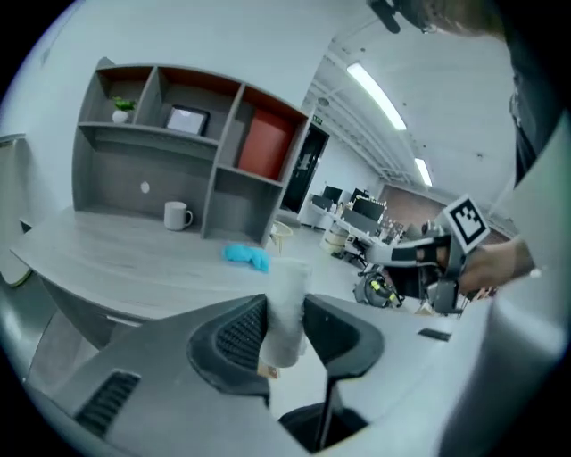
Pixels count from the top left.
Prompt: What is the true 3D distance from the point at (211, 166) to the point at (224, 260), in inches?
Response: About 14.8 in

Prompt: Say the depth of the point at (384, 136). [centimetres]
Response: About 219.3 cm

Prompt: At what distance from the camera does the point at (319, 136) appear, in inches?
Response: About 127.8 in

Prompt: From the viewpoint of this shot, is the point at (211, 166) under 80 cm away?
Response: Yep

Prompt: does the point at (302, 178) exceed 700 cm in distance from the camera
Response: Nope

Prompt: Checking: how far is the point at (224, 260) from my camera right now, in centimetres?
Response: About 41.7 cm

